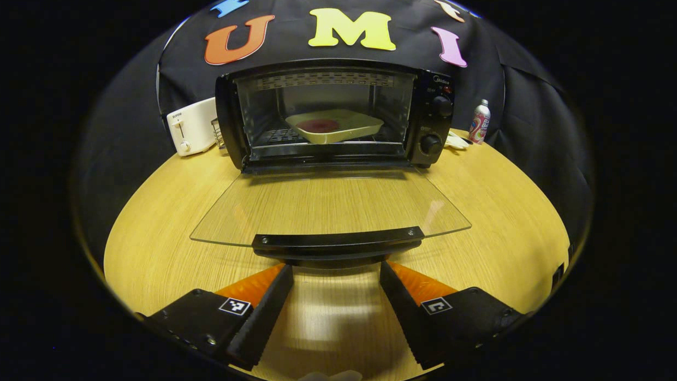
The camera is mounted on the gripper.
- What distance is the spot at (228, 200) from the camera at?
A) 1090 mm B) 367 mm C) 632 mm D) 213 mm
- D
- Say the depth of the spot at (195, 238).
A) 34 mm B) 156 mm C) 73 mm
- B
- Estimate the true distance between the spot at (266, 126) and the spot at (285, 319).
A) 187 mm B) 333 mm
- B
